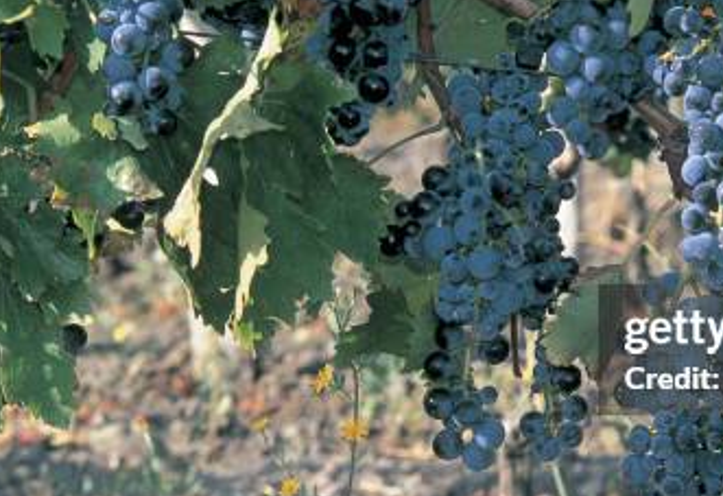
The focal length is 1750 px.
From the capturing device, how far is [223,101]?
274 centimetres

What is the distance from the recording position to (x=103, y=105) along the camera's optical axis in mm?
2746

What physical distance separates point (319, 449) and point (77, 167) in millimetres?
3017

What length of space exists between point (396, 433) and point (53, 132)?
3172 millimetres

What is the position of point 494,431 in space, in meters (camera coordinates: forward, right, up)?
(2.97, 0.23, -0.31)

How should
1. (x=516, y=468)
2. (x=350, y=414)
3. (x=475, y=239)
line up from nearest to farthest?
(x=475, y=239) < (x=516, y=468) < (x=350, y=414)

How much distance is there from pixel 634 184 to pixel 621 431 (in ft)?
4.80

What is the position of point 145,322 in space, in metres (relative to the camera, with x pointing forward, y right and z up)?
(6.96, -0.85, -0.29)

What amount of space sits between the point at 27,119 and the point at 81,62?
163mm

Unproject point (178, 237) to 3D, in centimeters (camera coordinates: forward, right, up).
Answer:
(261, -27, 2)

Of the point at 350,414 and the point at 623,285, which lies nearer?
the point at 623,285

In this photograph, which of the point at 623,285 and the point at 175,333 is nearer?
the point at 623,285

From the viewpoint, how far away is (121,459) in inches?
225

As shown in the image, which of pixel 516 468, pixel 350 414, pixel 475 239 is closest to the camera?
pixel 475 239

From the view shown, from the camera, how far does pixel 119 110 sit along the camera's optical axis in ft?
8.69

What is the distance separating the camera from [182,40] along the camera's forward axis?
8.93 feet

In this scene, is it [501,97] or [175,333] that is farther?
[175,333]

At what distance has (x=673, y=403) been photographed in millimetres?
3019

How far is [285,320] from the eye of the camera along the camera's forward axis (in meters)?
2.76

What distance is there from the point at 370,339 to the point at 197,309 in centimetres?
49

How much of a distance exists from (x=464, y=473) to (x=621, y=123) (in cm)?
235

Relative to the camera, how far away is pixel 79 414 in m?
6.22

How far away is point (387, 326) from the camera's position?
3.21 metres
